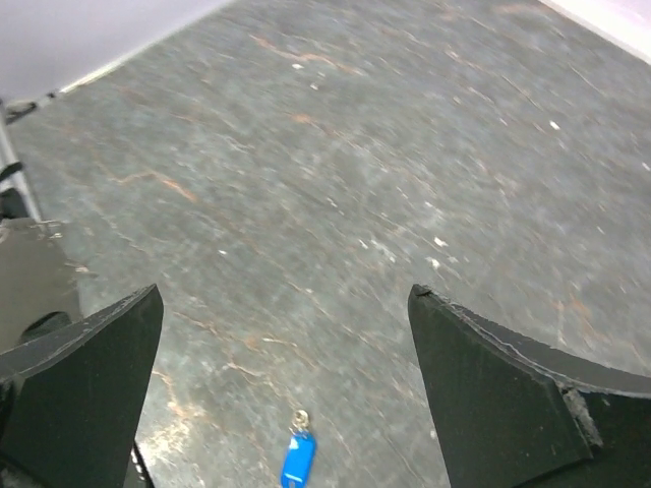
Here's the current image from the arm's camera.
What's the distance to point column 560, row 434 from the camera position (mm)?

about 70 millimetres

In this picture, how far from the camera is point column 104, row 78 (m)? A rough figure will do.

about 0.62 metres

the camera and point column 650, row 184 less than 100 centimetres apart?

yes

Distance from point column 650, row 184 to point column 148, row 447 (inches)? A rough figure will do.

about 22 inches

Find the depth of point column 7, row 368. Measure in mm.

about 76 millimetres

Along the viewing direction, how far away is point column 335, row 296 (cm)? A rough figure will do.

about 44 centimetres

